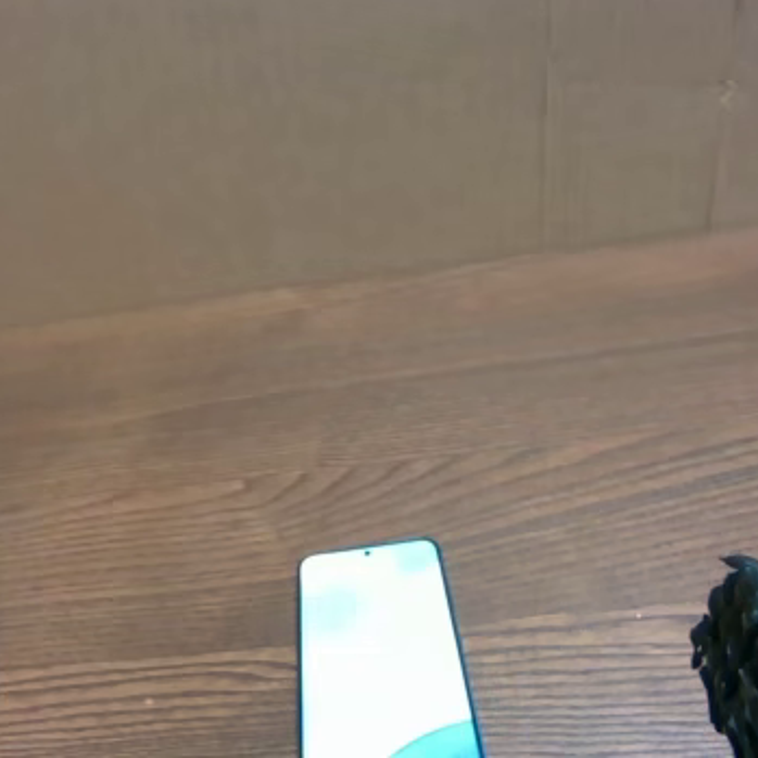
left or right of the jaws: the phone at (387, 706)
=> right
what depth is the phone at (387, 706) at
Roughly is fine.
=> 0.30 m
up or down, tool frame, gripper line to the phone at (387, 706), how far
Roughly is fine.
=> down: 0.19 m
